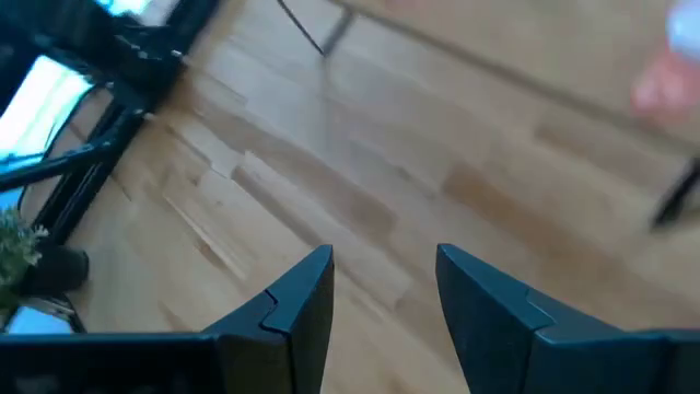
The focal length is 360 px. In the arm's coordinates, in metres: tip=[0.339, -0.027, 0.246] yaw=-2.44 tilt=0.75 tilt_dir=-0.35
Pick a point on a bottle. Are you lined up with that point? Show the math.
Bottle: at (667, 87)
Where the gripper would land if lowered straight down: (482, 284)
Error right in the picture ≈ 0.116 m
Error up in the picture ≈ 0.094 m
Picture right, in the arm's axes = (cos(yaw), sin(yaw)) = (cos(-2.44), sin(-2.44)) = (-0.764, -0.645)
Picture up, in the arm's axes = (-sin(yaw), cos(yaw)) = (0.645, -0.764)
Move = error right × picture right + error up × picture up = 0.116 × (-0.764, -0.645) + 0.094 × (0.645, -0.764) = (-0.028, -0.147) m
New position = tip + move = (0.339, -0.027) + (-0.028, -0.147) = (0.311, -0.174) m
Length of the move = √((-0.028)² + (-0.147)²) = 0.150 m
Lined up (within 0.02 m)? 0.150 ≥ 0.02, so no
